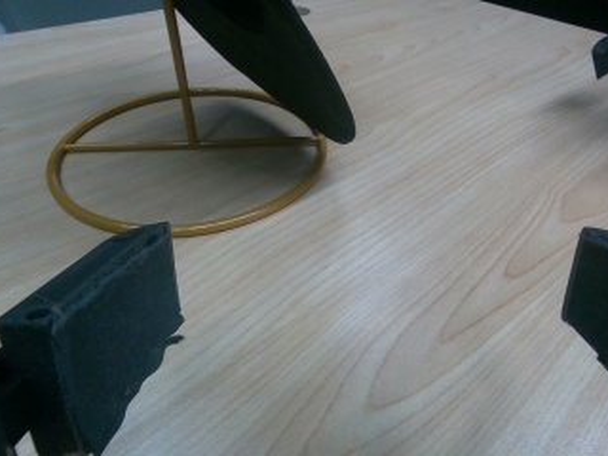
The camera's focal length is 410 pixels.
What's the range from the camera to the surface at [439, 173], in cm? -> 23.5 centimetres.
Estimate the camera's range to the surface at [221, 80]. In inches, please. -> 13.1 inches.
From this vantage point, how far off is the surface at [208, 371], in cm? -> 14.5 centimetres.
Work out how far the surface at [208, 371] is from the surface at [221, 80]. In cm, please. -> 25.3 centimetres.
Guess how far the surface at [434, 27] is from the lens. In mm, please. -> 448 millimetres.
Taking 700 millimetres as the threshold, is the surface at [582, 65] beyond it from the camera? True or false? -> False.
